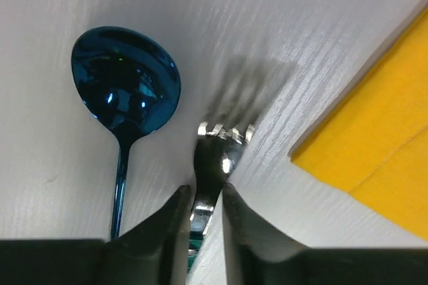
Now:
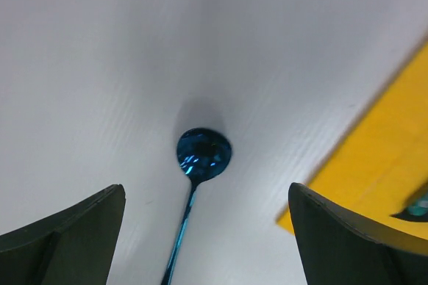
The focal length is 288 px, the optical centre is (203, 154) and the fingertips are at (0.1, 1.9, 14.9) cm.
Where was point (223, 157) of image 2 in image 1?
[161, 88]
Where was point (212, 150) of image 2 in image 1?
[131, 76]
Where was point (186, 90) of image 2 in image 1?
out of view
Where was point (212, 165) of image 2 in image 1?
[144, 106]
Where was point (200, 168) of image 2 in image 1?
[118, 114]
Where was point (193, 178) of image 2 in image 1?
[118, 132]
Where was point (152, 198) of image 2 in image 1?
[57, 172]
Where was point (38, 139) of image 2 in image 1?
out of view
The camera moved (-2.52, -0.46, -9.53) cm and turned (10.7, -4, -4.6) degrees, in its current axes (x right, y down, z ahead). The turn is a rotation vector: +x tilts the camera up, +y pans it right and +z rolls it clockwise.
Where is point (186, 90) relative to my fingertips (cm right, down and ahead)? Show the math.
Match in image 1: out of view, so can't triangulate
Depth by eye ≈ 20.1 cm
Right of the camera = (x - centre x) × depth / focal length = (186 - 203) × 20.1 / 288 = -1.2 cm
Down from the camera = (y - centre y) × depth / focal length = (90 - 154) × 20.1 / 288 = -4.5 cm
From the fingertips = (right, down, depth) - fingertips = (-1.2, -4.5, 20.1) - (0.1, 1.9, 14.9) = (-1.3, -6.4, 5.2) cm
If I closed now, would that point be between the fingertips? no
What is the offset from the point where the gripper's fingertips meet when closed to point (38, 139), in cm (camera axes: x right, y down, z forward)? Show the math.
Match in image 1: out of view, so can't triangulate
Depth by eye ≈ 22.5 cm
Right of the camera = (x - centre x) × depth / focal length = (38 - 203) × 22.5 / 288 = -12.9 cm
Down from the camera = (y - centre y) × depth / focal length = (139 - 154) × 22.5 / 288 = -1.2 cm
From the fingertips = (right, down, depth) - fingertips = (-12.9, -1.2, 22.5) - (0.1, 1.9, 14.9) = (-13.0, -3.1, 7.6) cm
If I closed now, would that point be between the fingertips? no
